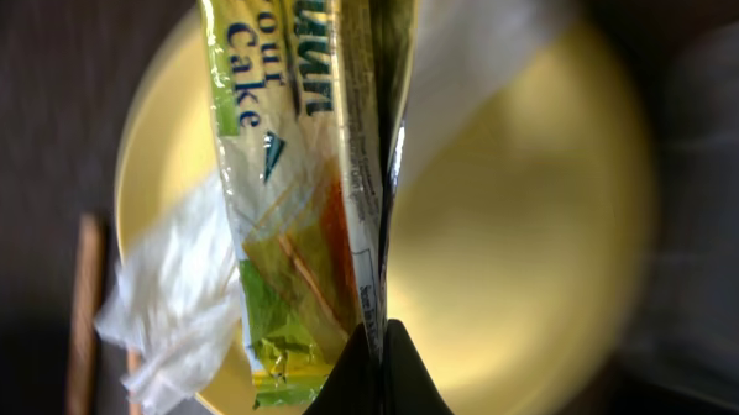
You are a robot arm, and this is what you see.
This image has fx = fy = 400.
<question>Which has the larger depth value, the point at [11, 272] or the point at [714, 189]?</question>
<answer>My answer is the point at [11, 272].</answer>
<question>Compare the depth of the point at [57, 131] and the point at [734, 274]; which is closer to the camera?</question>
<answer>The point at [734, 274] is closer.</answer>
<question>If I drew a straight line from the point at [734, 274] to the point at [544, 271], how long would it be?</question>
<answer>Around 68 mm.</answer>
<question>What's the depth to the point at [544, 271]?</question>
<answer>154 mm from the camera.</answer>
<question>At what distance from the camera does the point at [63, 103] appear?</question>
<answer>Its depth is about 181 mm.</answer>
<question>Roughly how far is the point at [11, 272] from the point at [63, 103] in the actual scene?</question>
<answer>It's about 79 mm.</answer>
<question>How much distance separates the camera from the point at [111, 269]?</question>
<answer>176 mm from the camera.</answer>
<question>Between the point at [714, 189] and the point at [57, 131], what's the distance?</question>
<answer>About 275 mm.</answer>
